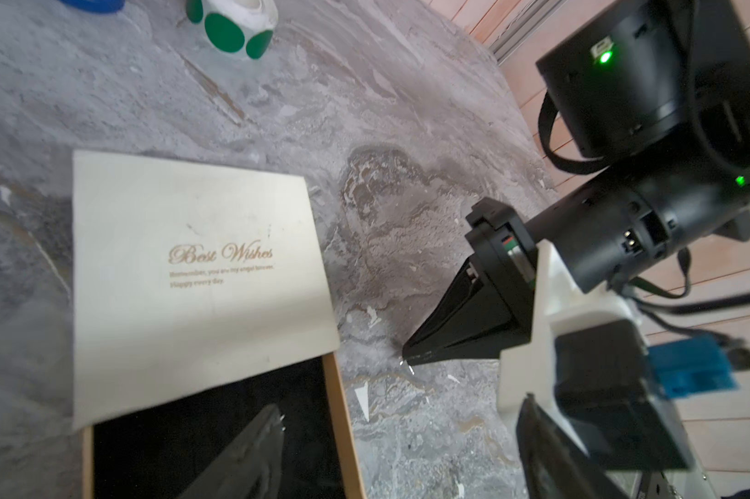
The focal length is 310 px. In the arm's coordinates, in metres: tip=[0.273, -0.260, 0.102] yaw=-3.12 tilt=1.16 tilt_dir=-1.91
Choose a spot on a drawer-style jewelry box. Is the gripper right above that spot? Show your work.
Drawer-style jewelry box: pixel (191, 264)
Spot straight below the gripper: (306, 425)
Error right in the picture: about -0.064 m
Error up in the picture: about 0.049 m
Picture right, in the arm's axes = (cos(yaw), sin(yaw)) = (cos(-3.12), sin(-3.12)) = (-1.000, -0.022)
Picture up, in the arm's axes = (-sin(yaw), cos(yaw)) = (0.022, -1.000)
Move = error right * picture right + error up * picture up = -0.064 * (-1.000, -0.022) + 0.049 * (0.022, -1.000) = (0.065, -0.048) m
Target = tip + move = (0.273, -0.260) + (0.065, -0.048) = (0.338, -0.308) m
Distance to move = sqrt(0.065^2 + (-0.048)^2) = 0.081 m
Lined up (within 0.02 m)? 0.081 >= 0.02, so no
